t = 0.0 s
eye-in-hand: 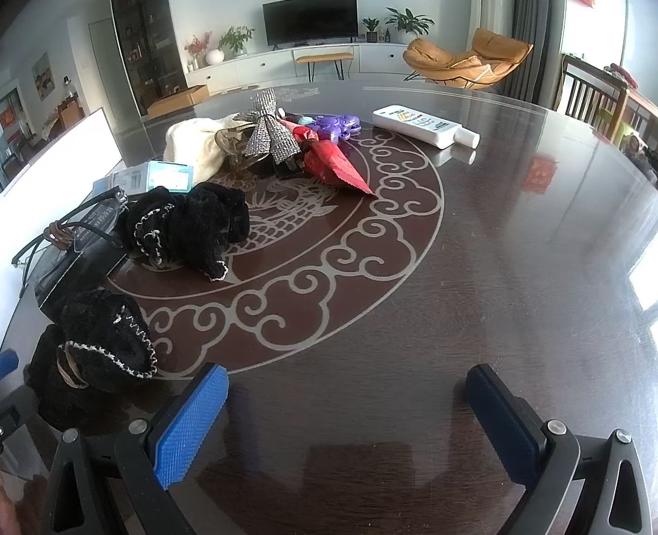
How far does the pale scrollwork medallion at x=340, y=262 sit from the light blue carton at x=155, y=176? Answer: about 5.4 inches
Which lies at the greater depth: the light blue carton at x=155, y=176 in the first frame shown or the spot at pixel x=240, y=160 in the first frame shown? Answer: the spot at pixel x=240, y=160 in the first frame shown
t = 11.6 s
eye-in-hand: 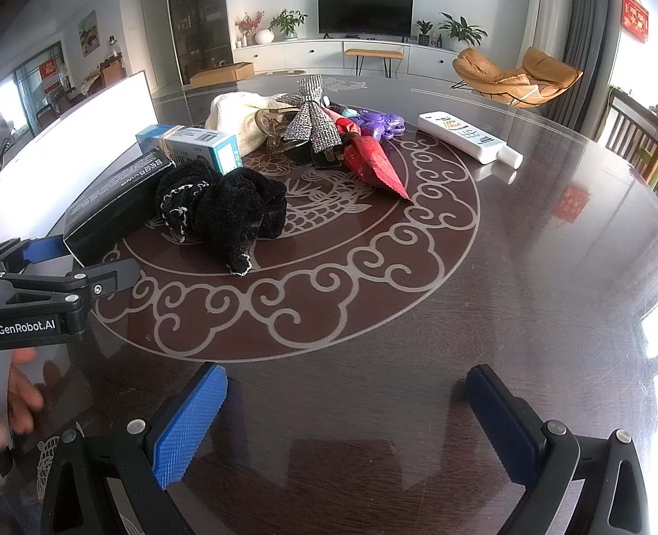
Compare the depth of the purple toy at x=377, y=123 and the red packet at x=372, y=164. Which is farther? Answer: the purple toy
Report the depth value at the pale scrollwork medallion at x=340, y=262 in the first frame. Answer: about 6.2 inches
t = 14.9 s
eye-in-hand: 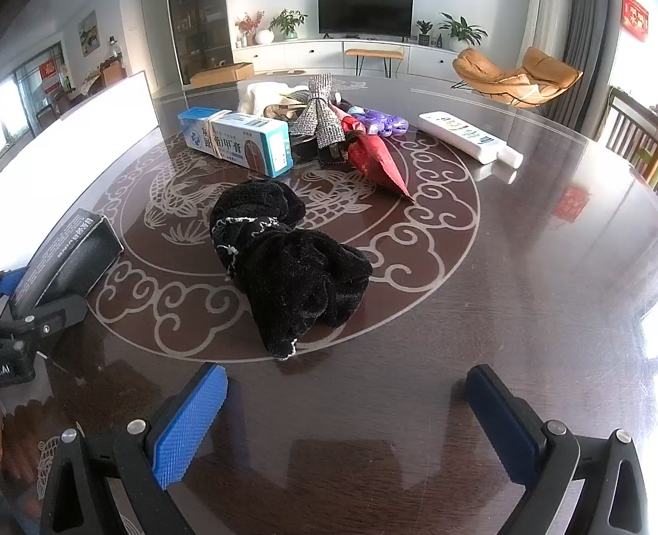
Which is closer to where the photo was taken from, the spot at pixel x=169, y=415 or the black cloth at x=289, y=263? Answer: the spot at pixel x=169, y=415
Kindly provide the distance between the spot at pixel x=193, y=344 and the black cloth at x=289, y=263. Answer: about 2.6 inches
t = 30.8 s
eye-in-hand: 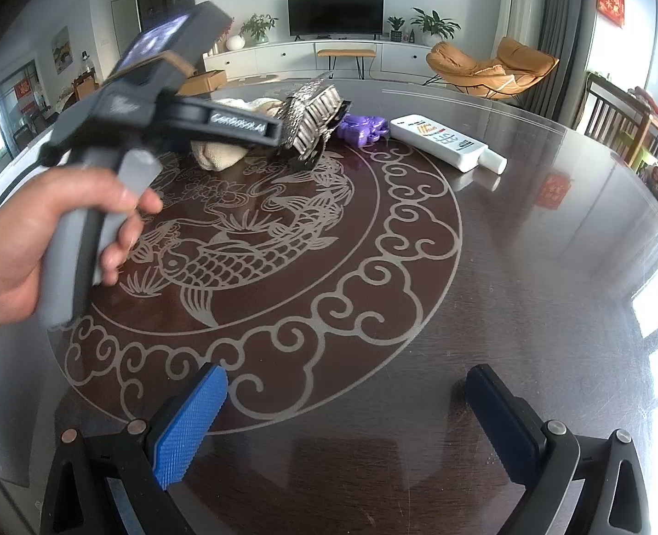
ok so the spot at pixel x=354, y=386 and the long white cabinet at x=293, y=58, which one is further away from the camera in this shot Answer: the long white cabinet at x=293, y=58
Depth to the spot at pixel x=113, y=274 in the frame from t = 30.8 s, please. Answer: about 5.6 inches
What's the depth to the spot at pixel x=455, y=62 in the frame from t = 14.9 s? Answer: about 55.6 inches
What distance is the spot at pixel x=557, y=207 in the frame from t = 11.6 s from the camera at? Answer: about 7.3 inches
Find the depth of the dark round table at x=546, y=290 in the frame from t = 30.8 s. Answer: about 5.2 inches
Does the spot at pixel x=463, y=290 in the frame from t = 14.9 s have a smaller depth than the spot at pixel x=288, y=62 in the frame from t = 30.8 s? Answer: yes
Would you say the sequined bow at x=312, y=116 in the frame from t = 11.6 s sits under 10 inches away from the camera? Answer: yes
